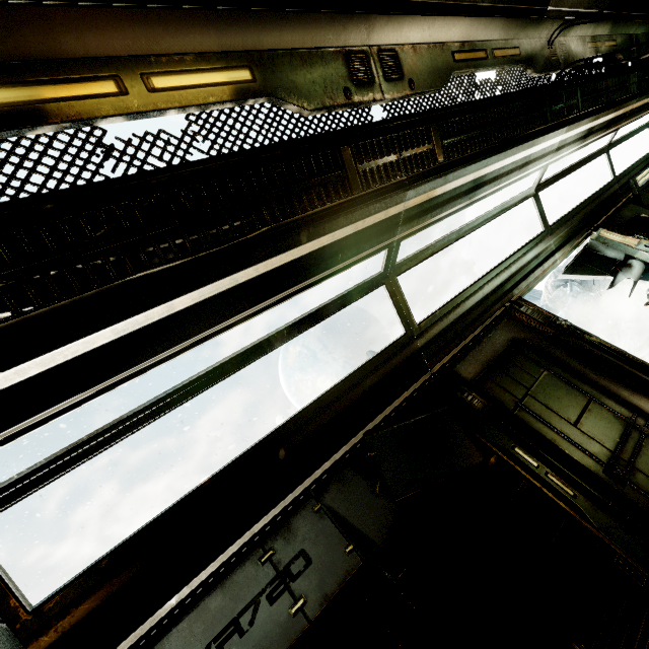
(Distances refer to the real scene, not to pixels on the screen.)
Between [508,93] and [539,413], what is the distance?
11.5 feet

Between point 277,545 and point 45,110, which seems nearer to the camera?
point 45,110

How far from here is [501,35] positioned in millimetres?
3479

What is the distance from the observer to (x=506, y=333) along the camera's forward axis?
4.20 m

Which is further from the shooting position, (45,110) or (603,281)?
(603,281)

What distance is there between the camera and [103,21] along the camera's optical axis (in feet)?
4.91

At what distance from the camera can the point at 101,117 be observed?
156 centimetres

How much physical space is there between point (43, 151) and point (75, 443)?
1607 millimetres

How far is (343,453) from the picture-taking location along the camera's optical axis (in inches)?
117

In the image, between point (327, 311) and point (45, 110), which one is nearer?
point (45, 110)

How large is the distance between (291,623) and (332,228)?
108 inches

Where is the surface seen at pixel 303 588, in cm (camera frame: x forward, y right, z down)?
(231, -15, 188)

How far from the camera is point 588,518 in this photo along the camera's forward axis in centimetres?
273

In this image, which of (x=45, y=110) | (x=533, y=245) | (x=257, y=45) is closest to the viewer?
(x=45, y=110)

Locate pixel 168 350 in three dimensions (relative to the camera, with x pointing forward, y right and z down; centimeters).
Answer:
(203, -97, 16)

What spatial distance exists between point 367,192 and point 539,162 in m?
3.71

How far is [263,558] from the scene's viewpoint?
2422mm

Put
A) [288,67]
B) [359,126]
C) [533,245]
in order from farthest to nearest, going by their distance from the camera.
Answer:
1. [533,245]
2. [359,126]
3. [288,67]

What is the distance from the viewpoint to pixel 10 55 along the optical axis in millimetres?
1373

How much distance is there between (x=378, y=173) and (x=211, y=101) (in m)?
1.33

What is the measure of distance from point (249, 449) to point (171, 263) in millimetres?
1550

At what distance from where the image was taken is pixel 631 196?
7484 millimetres

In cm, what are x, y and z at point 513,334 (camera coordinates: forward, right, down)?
(419, 244, 12)
